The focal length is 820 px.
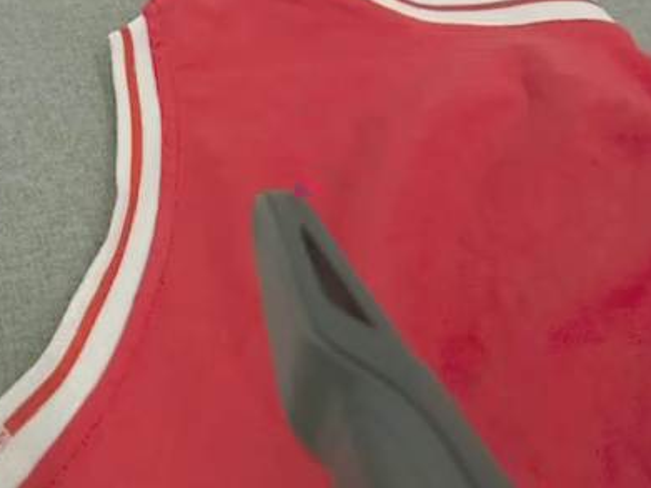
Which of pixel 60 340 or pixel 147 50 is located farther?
pixel 147 50

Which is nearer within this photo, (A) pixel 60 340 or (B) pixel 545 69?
(A) pixel 60 340

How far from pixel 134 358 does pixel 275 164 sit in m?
0.078

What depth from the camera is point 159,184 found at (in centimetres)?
22.9

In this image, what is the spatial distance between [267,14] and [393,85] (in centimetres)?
5.0

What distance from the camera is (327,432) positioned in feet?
0.283

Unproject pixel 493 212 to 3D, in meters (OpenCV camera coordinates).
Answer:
(0.043, -0.009, 0.244)

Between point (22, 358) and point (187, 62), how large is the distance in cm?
11.6

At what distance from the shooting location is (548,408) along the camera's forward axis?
0.217 metres

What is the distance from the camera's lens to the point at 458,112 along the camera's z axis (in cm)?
26.1

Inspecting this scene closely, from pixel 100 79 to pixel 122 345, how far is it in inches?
3.75

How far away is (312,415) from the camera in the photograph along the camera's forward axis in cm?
8.9

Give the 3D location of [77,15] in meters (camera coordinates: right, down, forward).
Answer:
(-0.083, -0.078, 0.266)

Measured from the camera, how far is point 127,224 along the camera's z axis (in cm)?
21.8

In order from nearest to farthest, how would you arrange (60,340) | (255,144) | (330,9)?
(60,340), (255,144), (330,9)

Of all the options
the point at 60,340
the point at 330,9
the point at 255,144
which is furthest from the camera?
the point at 330,9

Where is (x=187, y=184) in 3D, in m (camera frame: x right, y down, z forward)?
(-0.039, -0.016, 0.233)

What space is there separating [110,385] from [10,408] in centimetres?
2.4

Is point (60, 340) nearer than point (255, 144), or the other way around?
point (60, 340)

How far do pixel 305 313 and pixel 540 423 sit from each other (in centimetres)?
14.0

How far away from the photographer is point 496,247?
23.8 centimetres

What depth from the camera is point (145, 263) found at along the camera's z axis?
0.212 metres

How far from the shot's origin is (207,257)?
0.730ft
